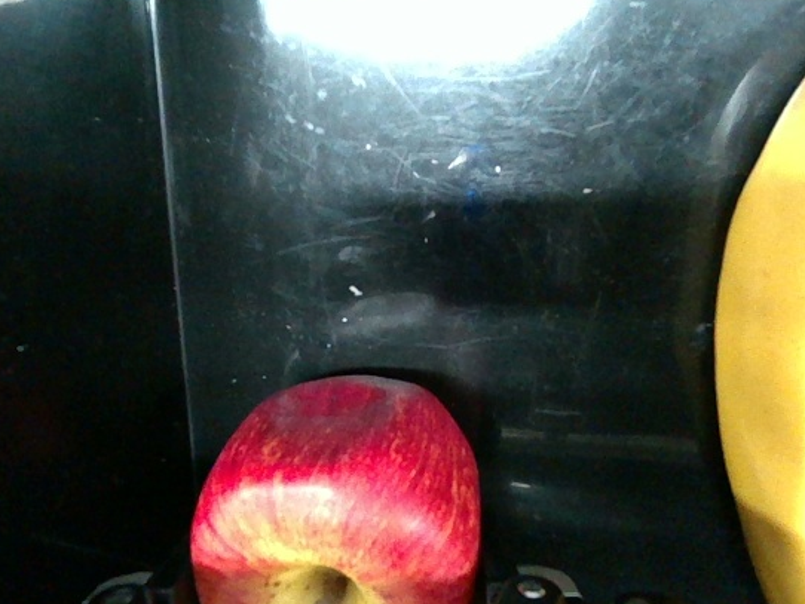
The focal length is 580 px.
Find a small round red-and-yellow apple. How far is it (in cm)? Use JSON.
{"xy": [336, 526], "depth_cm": 10.9}
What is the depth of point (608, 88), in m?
0.14
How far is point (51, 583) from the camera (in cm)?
13.0
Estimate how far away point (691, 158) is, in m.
0.14
